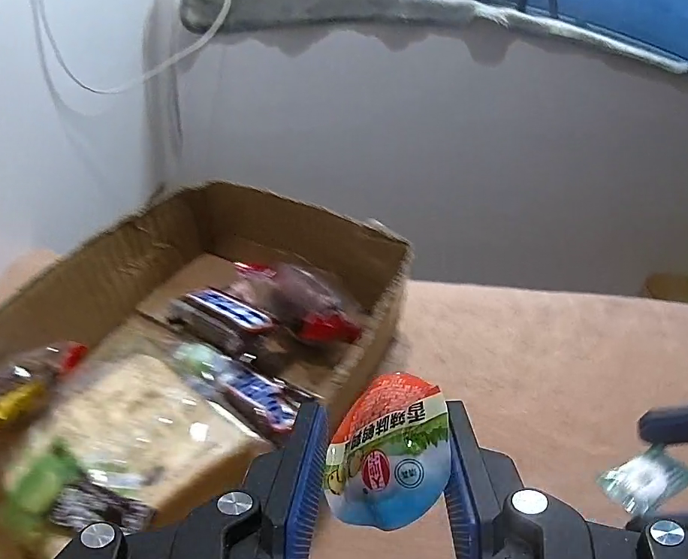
Give me the depth of the surface at (324,245). Use centimetres. Number only.
Answer: 29.2
In this image, which is closer: the surface at (247,327) or the surface at (35,382)?
Answer: surface at (35,382)
How far does the surface at (77,259) lie from the point of view of this shot in centimetres? Number only.
Answer: 24.0
please estimate depth for the surface at (677,285)
Use centimetres. Number only.
Answer: 81.6
